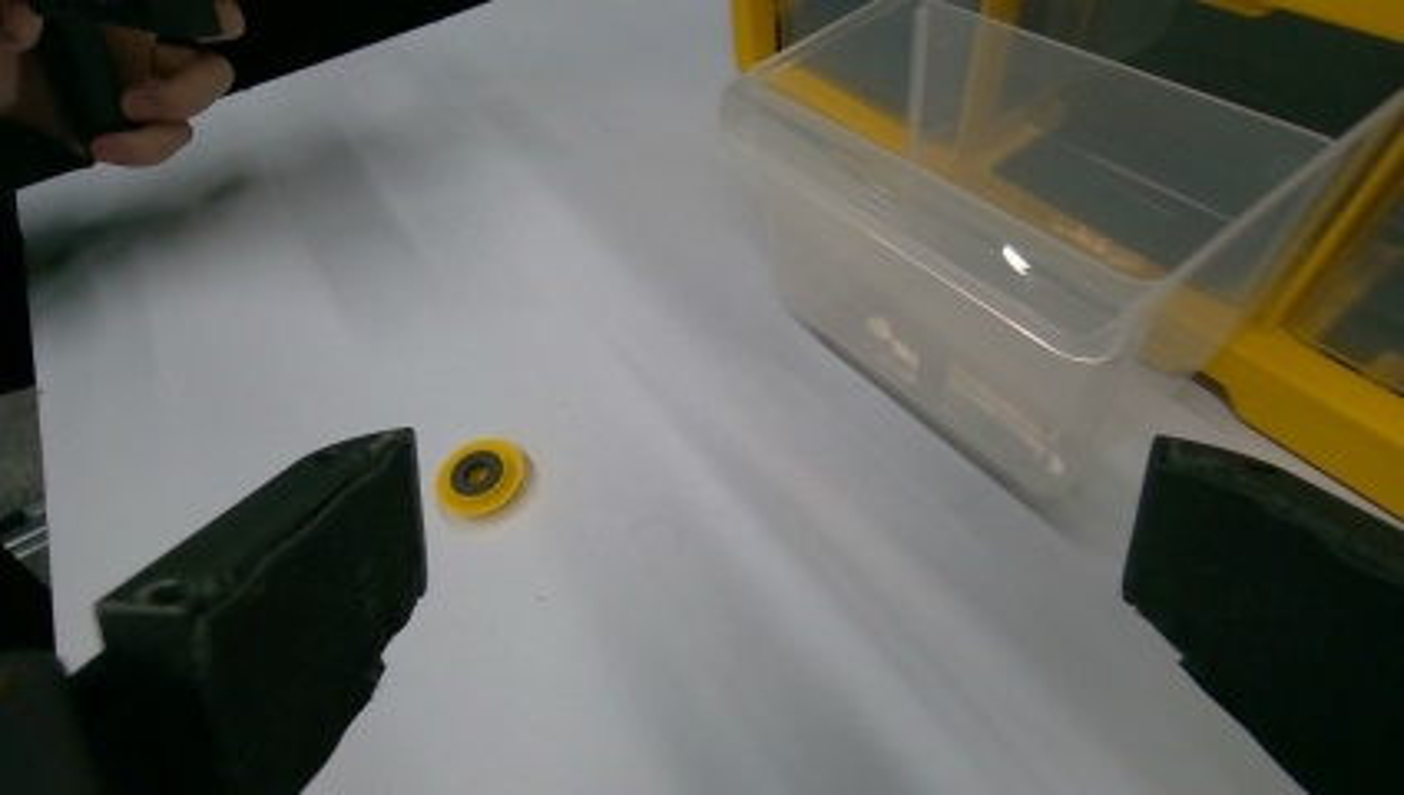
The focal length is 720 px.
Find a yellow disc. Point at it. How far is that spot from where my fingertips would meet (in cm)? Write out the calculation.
Where the fingertips would meet: pixel (757, 439), depth ≈ 11.2 cm
Yellow disc: pixel (485, 468), depth ≈ 24.5 cm
Forward = object depth − fingertip depth = 24.5 − 11.2 = 13.3 cm
Right of the fingertips ≈ -8.2 cm
Down from the fingertips ≈ 1.8 cm
Total distance = √(forward² + right² + down²) = √(13.3² + (-8.2)² + 1.8²) = 15.7 cm
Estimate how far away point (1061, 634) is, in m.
0.191
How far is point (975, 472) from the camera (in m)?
0.224
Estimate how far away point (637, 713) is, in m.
0.191
